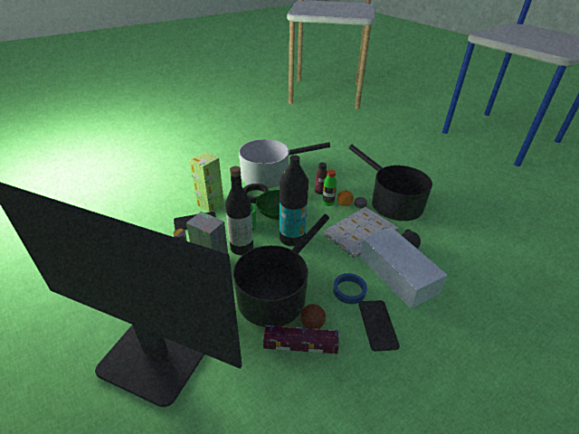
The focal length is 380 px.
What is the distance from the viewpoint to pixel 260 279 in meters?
1.13

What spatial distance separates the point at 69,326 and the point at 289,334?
58.2 centimetres

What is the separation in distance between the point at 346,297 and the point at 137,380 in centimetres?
56.8

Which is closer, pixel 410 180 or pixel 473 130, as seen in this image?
pixel 410 180

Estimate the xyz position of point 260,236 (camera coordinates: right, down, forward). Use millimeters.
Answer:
(-100, 66, 1287)

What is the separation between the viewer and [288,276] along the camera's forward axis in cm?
114.2

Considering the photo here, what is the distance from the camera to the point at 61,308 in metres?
1.04

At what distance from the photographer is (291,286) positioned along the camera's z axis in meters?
1.11

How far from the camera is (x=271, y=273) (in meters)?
1.15

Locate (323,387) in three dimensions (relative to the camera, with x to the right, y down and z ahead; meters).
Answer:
(0.079, 0.398, 0.883)

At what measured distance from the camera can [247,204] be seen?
43.69 inches

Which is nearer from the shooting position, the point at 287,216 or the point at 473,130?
the point at 287,216

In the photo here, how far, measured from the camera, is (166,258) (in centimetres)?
62.3

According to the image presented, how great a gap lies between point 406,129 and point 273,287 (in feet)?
4.06

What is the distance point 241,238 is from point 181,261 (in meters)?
0.56

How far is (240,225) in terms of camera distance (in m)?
1.14

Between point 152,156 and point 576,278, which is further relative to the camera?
point 152,156
